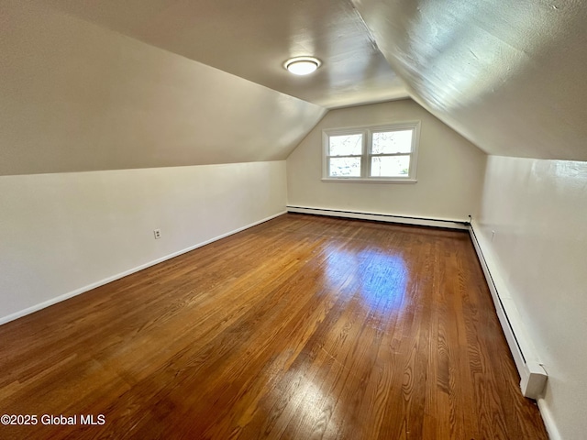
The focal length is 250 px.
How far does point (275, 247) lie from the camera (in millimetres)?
3865

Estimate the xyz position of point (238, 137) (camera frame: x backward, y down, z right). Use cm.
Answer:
(-376, -122, -82)

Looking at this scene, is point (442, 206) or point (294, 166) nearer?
point (442, 206)

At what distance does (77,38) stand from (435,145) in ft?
15.0

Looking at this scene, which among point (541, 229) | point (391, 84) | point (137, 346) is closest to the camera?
point (541, 229)

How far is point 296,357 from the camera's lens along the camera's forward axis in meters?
1.75

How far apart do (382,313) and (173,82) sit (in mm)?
2709

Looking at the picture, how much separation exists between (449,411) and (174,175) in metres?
3.67

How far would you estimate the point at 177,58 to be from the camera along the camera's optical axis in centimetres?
202

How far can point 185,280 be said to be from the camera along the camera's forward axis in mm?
2873

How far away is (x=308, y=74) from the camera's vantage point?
269 centimetres

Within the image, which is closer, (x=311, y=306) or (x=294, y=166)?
(x=311, y=306)

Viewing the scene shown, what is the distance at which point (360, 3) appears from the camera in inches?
54.4

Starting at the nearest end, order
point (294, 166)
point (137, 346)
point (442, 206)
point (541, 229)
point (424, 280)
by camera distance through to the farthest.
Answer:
point (541, 229) → point (137, 346) → point (424, 280) → point (442, 206) → point (294, 166)

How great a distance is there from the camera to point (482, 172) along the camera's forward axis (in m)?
3.91

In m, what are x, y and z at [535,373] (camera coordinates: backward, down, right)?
(-1.36, 0.82, 1.29)

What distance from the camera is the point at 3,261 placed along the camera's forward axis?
216 cm

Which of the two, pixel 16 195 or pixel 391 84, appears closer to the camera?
pixel 16 195

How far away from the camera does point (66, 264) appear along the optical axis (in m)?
2.55

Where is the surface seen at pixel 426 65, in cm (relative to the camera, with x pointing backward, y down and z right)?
(-163, -99, 85)

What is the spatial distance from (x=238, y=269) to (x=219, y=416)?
186 centimetres

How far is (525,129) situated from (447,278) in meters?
1.88

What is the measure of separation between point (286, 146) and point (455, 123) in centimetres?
301
